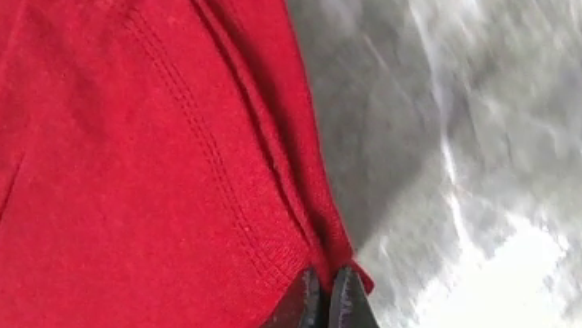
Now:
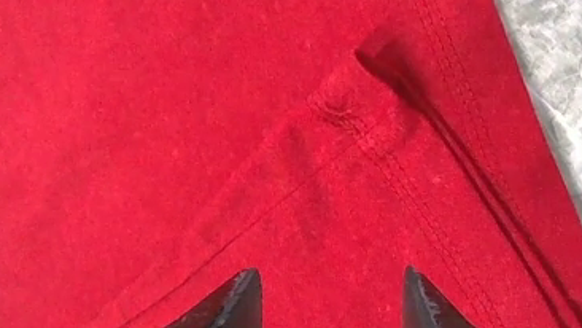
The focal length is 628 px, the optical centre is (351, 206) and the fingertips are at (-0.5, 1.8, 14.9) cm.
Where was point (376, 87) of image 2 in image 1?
out of view
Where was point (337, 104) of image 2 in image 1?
out of view
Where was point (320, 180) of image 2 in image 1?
[79, 62]
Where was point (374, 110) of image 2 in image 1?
out of view
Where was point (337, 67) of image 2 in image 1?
out of view
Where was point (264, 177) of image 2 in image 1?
[24, 75]
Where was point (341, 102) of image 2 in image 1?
out of view
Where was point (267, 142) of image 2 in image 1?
[14, 34]
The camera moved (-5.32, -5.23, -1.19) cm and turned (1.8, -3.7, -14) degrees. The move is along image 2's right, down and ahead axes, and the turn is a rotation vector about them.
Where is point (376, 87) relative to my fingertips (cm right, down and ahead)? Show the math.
In image 1: out of view, so can't triangulate
Depth: about 20.4 cm
Right of the camera = (x - centre x) * depth / focal length = (376 - 351) * 20.4 / 628 = 0.8 cm
Down from the camera = (y - centre y) * depth / focal length = (87 - 206) * 20.4 / 628 = -3.9 cm
From the fingertips = (right, down, depth) - fingertips = (0.8, -3.9, 20.4) - (-0.5, 1.8, 14.9) = (1.3, -5.7, 5.5) cm
If I closed now, would that point be between the fingertips? no
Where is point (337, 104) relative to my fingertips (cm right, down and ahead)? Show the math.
In image 1: out of view, so can't triangulate
Depth: about 21.1 cm
Right of the camera = (x - centre x) * depth / focal length = (337 - 351) * 21.1 / 628 = -0.5 cm
Down from the camera = (y - centre y) * depth / focal length = (104 - 206) * 21.1 / 628 = -3.4 cm
From the fingertips = (right, down, depth) - fingertips = (-0.5, -3.4, 21.1) - (-0.5, 1.8, 14.9) = (0.0, -5.2, 6.2) cm
If I closed now, would that point be between the fingertips? no
